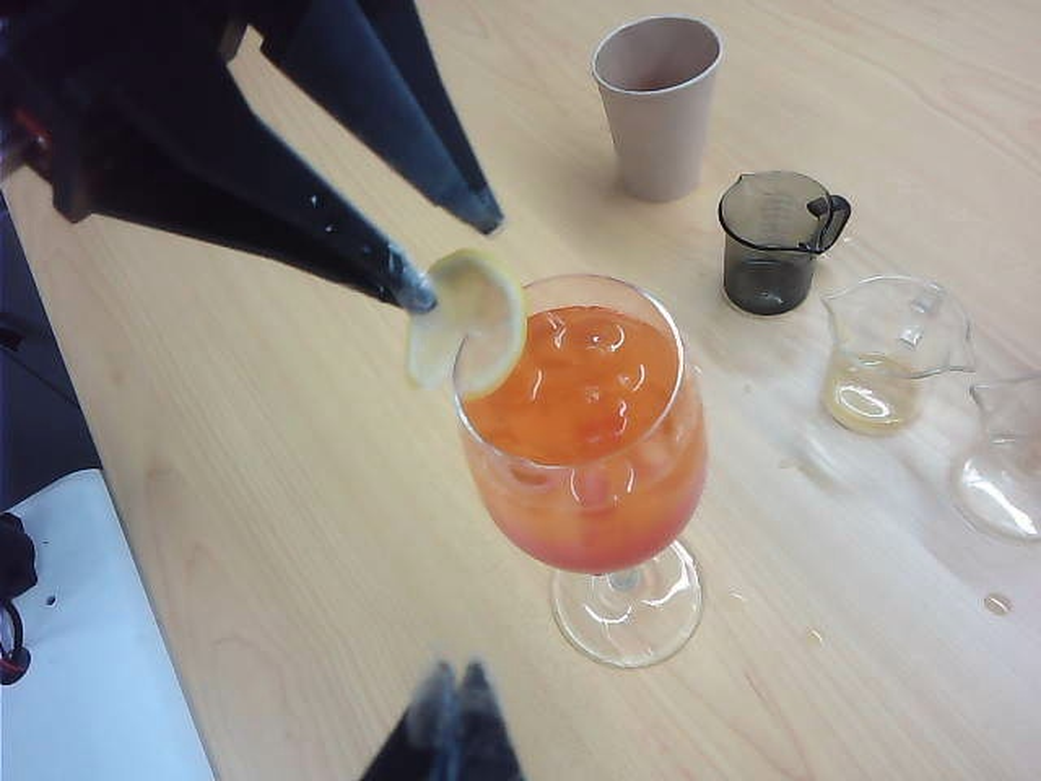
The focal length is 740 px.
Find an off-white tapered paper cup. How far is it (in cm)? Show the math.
Pixel: (656, 65)
Edges: (602, 96), (707, 115)
Span in pixels = √((707 − 602)² + (115 − 96)²) = 107 px
Physical span ≈ 6.6 cm
Distance = focal length × physical span / span in pixels = 740 × 6.6 / 107 = 45.6 cm
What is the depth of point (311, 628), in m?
0.39
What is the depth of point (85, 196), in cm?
16.2
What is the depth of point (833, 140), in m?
0.51
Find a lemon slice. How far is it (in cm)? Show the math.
Pixel: (482, 309)
Edges: (424, 312), (525, 336)
Span in pixels = √((525 − 424)² + (336 − 312)²) = 104 px
Physical span ≈ 2.9 cm
Distance = focal length × physical span / span in pixels = 740 × 2.9 / 104 = 20.6 cm
